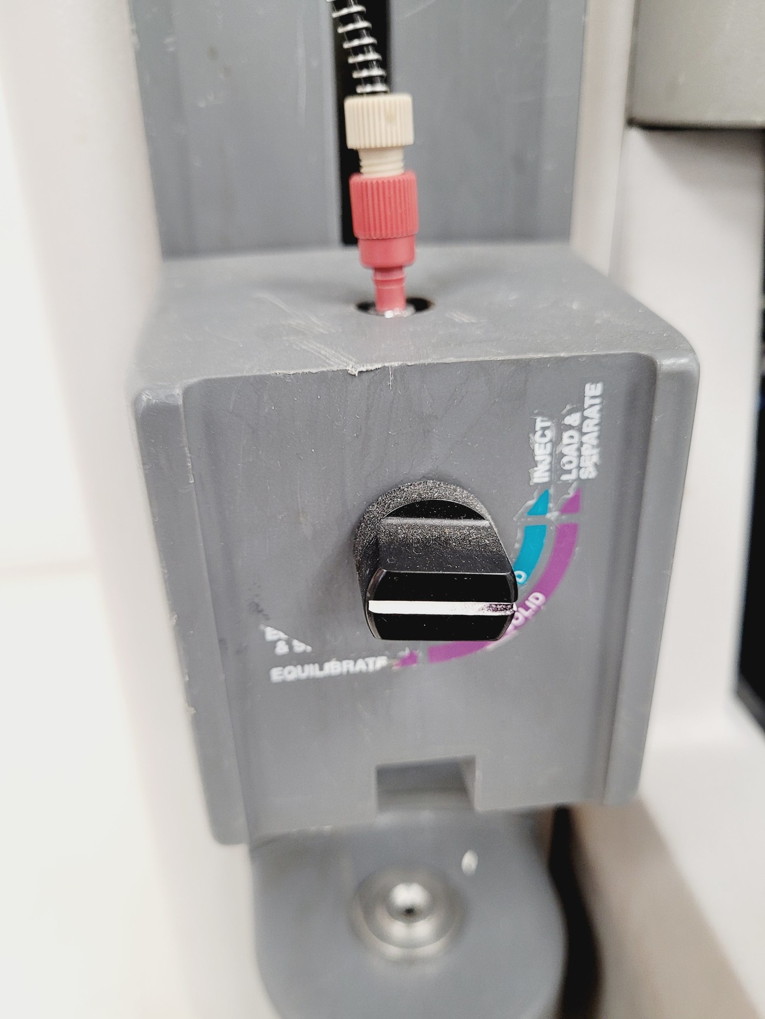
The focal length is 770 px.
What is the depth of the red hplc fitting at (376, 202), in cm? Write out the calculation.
Endpoints: (380, 93), (392, 314)
Physical size ~ 3.3 cm
Apparent size = sqrt((392 - 380)**2 + (314 - 93)**2) = 221 px
Depth = focal length * physical size / apparent size = 770 * 3.3 / 221 = 11.5 cm
